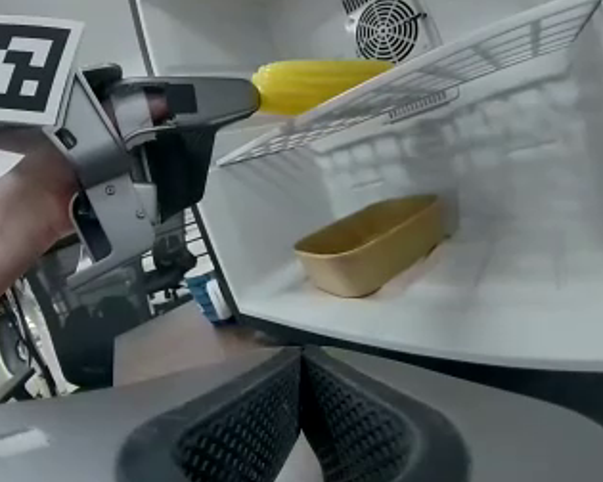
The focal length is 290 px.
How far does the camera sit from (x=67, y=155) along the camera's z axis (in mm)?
118

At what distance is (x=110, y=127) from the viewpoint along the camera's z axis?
0.128 m

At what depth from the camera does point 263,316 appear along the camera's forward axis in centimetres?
32.2

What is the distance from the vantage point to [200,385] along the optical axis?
0.081 m

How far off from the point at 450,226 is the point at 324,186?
203mm

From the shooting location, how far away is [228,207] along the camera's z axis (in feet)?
1.128

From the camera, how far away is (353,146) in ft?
1.297

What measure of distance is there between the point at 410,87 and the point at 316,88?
0.075m

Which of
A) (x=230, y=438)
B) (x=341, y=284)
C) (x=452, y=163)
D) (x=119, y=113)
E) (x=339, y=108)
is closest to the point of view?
(x=230, y=438)

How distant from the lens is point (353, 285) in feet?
0.877

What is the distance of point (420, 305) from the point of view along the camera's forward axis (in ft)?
0.744

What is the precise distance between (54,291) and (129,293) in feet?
0.999

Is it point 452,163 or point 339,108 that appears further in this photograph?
point 452,163

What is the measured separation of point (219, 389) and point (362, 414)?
4.1 cm

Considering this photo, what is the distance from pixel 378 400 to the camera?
75mm

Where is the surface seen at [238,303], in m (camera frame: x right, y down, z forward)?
(-0.078, 0.078, 0.357)

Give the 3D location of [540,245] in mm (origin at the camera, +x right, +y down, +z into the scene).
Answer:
(219, 11, 223)

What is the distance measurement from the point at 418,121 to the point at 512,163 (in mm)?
120

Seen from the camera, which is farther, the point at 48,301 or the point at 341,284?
the point at 48,301

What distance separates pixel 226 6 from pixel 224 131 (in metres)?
0.199

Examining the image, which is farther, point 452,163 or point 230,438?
point 452,163

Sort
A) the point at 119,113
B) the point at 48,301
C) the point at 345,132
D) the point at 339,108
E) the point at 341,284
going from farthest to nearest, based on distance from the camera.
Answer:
the point at 48,301 → the point at 345,132 → the point at 341,284 → the point at 339,108 → the point at 119,113

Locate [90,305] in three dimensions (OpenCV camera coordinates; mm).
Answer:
(-837, 279, 1017)
